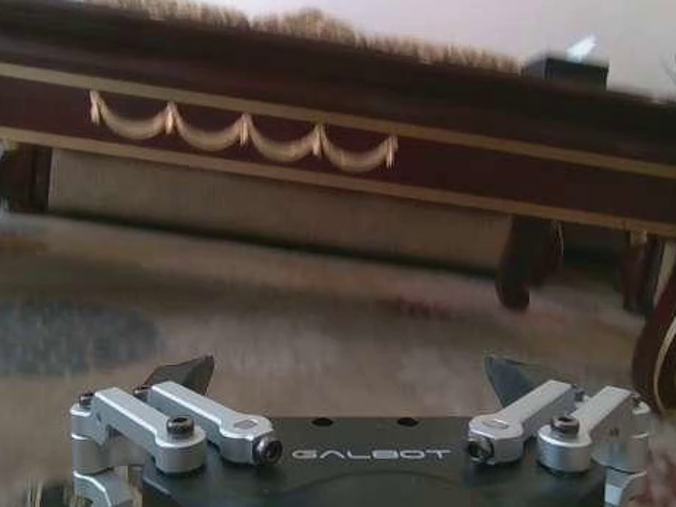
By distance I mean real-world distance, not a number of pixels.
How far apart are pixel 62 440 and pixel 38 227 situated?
53.50 inches

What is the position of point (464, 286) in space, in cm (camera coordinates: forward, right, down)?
(192.4, 41.6, 10.9)

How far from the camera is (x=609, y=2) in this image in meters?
2.894

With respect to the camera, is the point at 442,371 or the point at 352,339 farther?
the point at 352,339

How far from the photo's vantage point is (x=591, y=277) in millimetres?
2580

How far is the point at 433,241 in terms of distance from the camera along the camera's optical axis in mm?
2048

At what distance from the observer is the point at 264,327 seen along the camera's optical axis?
1.138m

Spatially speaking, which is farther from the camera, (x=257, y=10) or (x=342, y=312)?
(x=257, y=10)

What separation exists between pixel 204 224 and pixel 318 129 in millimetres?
1244

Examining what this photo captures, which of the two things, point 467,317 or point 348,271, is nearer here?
point 467,317

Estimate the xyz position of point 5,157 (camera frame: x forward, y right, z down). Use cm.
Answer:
(187.7, -111.5, -32.2)

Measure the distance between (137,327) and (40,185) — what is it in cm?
118.2

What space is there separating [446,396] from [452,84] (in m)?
0.482

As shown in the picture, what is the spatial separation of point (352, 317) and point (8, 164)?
53.20 inches

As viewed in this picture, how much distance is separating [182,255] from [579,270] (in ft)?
6.210

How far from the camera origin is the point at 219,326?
1.106 meters

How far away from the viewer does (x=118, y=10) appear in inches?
30.09

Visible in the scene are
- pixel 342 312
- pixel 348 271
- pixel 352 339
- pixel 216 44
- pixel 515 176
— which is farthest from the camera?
pixel 348 271

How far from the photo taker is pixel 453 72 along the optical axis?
32.05 inches

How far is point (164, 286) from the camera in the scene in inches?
52.48

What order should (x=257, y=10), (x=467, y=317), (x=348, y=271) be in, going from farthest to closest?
1. (x=257, y=10)
2. (x=348, y=271)
3. (x=467, y=317)

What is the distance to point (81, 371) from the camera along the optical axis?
80.5 cm

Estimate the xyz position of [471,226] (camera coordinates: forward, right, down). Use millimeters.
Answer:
(2032, 467, -96)
